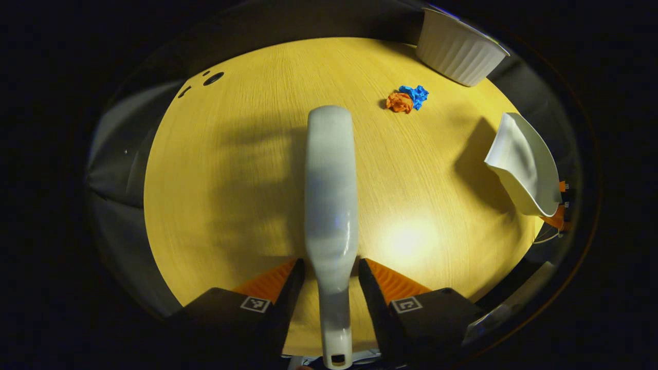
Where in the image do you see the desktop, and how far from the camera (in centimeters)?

(231, 180), 18 centimetres

